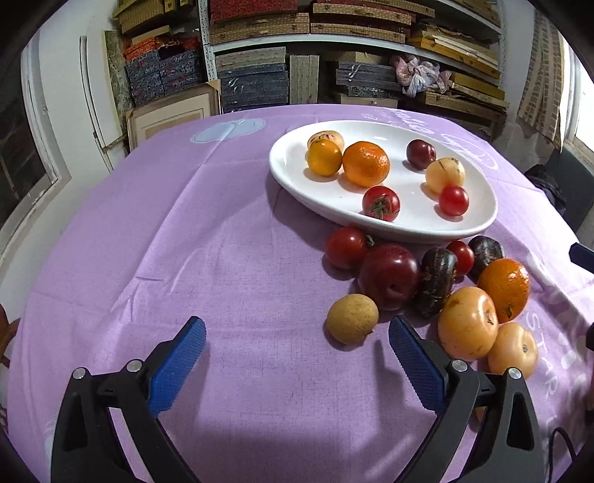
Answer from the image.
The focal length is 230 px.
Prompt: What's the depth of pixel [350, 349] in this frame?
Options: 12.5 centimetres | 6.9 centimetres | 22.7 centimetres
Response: 12.5 centimetres

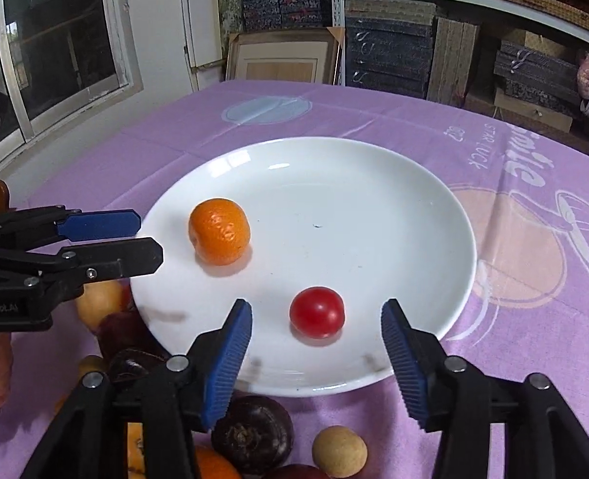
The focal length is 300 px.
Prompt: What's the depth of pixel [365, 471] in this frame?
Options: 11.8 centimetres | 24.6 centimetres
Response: 11.8 centimetres

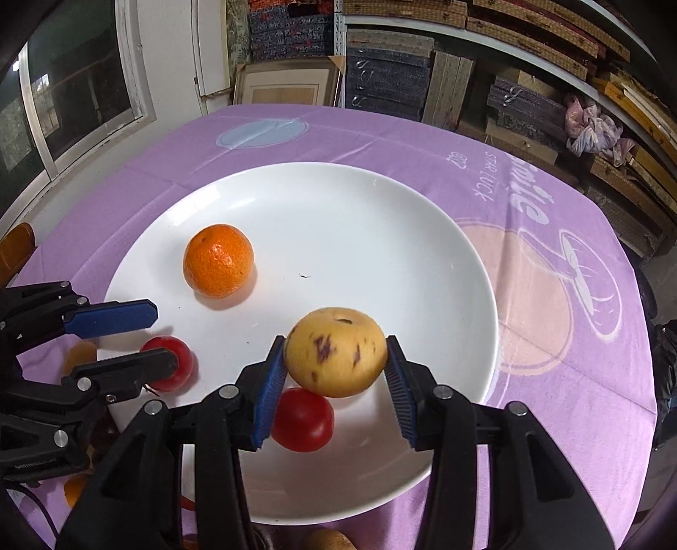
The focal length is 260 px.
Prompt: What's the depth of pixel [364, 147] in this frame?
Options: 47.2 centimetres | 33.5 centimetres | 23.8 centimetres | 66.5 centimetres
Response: 33.5 centimetres

